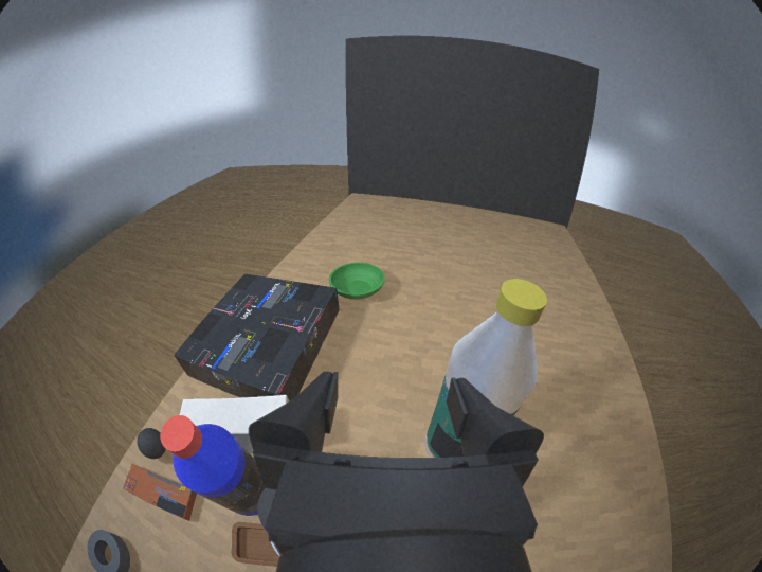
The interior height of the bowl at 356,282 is 2.4 cm.
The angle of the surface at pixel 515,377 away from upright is 26°.
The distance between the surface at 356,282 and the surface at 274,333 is 20.5 cm.
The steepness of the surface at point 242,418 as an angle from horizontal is 0°.
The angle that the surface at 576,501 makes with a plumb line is 90°.
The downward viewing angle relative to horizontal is 37°.
